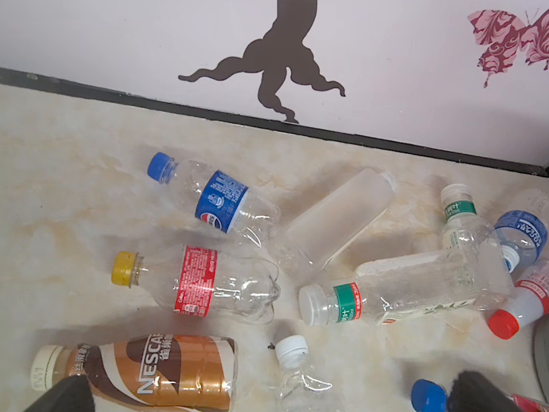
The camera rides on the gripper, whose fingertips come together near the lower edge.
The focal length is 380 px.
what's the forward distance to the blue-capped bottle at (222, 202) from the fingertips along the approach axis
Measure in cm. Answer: About 29.7 centimetres
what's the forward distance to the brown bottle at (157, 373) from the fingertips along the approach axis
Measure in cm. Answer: About 14.6 centimetres
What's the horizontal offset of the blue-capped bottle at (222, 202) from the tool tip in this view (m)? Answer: Left by 0.045 metres
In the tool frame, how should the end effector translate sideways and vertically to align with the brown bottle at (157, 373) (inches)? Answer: Left by 3.4 inches, down by 6.9 inches
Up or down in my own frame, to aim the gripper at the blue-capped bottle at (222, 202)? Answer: Down
